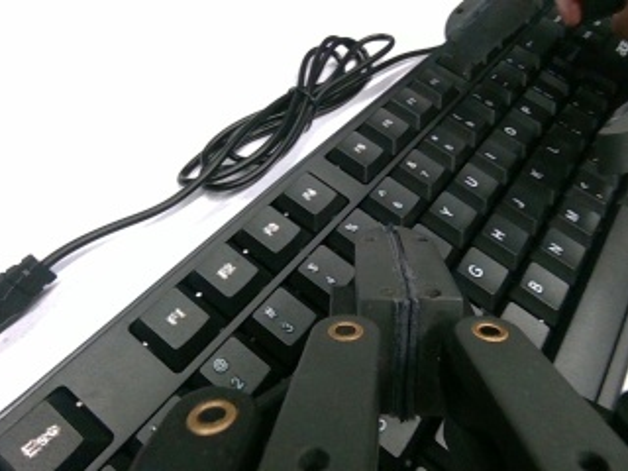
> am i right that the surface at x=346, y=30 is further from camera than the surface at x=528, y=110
Yes.
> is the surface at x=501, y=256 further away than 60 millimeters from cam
Yes.
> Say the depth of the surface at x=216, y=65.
~214 millimeters.
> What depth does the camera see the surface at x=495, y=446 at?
~52 millimeters.
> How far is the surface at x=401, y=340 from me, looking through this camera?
~73 millimeters.
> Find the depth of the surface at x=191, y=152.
~181 millimeters.
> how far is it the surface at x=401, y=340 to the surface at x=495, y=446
~24 millimeters.
